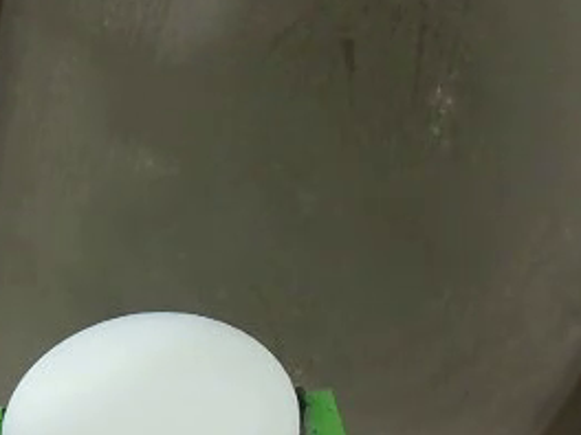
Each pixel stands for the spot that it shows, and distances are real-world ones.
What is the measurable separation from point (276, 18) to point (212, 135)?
4.7 centimetres

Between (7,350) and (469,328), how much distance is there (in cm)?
19.4

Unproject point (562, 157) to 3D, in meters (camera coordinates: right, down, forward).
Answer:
(0.094, -0.021, 0.264)

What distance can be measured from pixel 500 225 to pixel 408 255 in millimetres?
35

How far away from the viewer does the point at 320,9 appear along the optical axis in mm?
254

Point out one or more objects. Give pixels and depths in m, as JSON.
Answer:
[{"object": "flask", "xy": [148, 420], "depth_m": 0.130}]

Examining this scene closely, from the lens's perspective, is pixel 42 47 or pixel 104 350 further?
pixel 42 47

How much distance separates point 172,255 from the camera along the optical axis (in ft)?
0.97

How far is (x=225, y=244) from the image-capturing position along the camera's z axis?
0.29m

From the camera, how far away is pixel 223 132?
275 mm

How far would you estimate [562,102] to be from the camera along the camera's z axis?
0.26 metres

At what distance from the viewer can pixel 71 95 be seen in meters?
0.28

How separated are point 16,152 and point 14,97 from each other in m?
0.02

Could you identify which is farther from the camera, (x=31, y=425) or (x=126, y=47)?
(x=126, y=47)

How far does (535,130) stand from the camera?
0.26 meters

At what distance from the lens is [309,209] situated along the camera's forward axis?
283mm

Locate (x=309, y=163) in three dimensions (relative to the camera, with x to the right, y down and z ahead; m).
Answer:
(0.007, -0.019, 0.276)

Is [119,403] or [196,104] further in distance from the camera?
[196,104]
